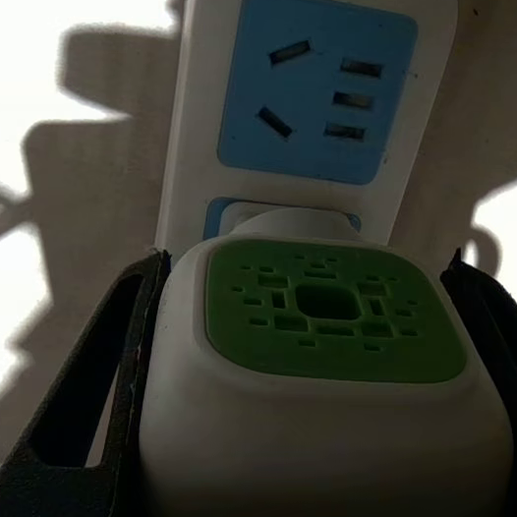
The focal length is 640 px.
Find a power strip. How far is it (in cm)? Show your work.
Position in the image: (311, 86)
Edges: (178, 81), (429, 112)
Span in pixels = √((429 - 178)² + (112 - 81)²) = 253 px
Real span ≈ 4.6 cm
Distance = focal length · real span / span in pixels = 640 · 4.6 / 253 = 11.6 cm
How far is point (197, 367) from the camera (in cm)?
7.5
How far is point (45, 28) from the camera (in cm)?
14.7
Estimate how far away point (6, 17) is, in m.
0.145
